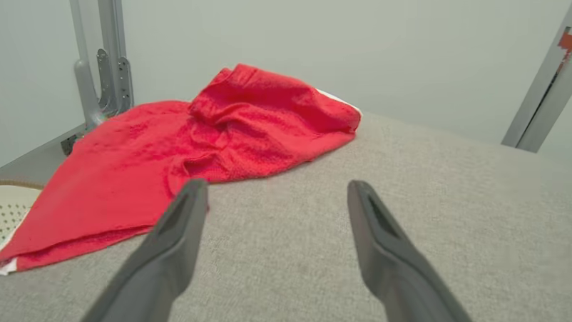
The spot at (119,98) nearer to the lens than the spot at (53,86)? no
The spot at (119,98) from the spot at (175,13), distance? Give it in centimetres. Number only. 33.0
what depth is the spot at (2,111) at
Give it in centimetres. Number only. 69.9
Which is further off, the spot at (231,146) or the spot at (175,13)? spot at (175,13)
